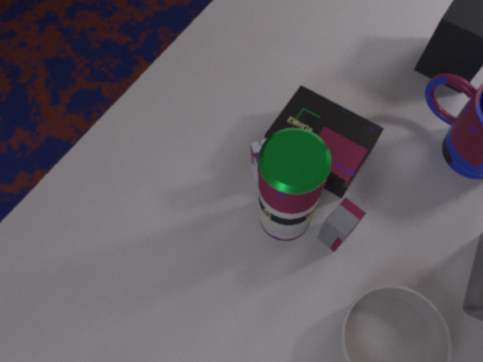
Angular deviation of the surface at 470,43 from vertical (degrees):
0
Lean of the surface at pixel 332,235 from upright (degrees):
1
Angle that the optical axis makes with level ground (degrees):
66
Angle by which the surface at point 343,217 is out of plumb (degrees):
90
